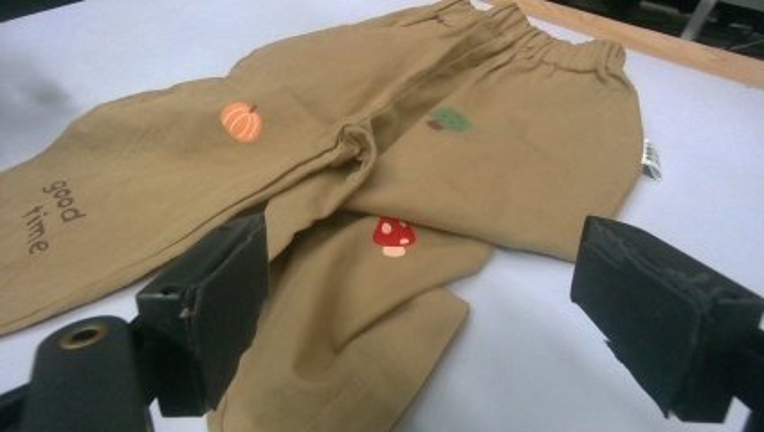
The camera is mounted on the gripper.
Consider two statements: the pumpkin is to the right of the green tree, and the pumpkin is to the left of the green tree. Which statement holds, the second claim or the first claim?
1: the first claim 2: the second claim
2
Would a hand coming straight in from the left edge of the frame pass the pumpkin's horizontal position before reaching the mushroom's?
1: yes 2: no
1
